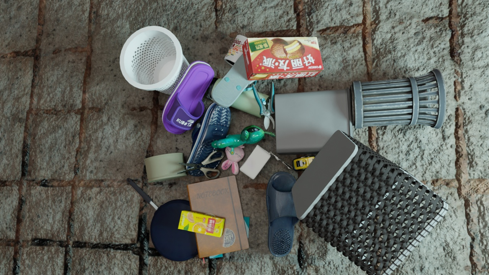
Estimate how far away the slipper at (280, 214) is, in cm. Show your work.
Opposite edges: (280, 171), (284, 256)
True size across the view ≈ 24.8 cm
Size in pixels = sqrt((284 - 280)^2 + (256 - 171)^2) = 85 px
Focal length ≈ 350 px
Distance from the camera = focal length * true size / size in pixels = 350 * 24.8 / 85 = 102.1 cm
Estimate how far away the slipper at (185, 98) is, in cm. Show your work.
Opposite edges: (208, 63), (170, 133)
True size across the view ≈ 24.5 cm
Size in pixels = sqrt((208 - 170)^2 + (133 - 63)^2) = 80 px
Distance from the camera = focal length * true size / size in pixels = 350 * 24.5 / 80 = 107.2 cm
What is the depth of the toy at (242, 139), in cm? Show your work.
Opposite edges: (211, 144), (275, 134)
True size across the view ≈ 19.7 cm
Size in pixels = sqrt((275 - 211)^2 + (144 - 134)^2) = 65 px
Distance from the camera = focal length * true size / size in pixels = 350 * 19.7 / 65 = 106.1 cm
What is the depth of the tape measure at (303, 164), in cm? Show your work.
Opposite edges: (293, 160), (314, 158)
True size across the view ≈ 6.6 cm
Size in pixels = sqrt((314 - 293)^2 + (160 - 158)^2) = 21 px
Distance from the camera = focal length * true size / size in pixels = 350 * 6.6 / 21 = 110.0 cm
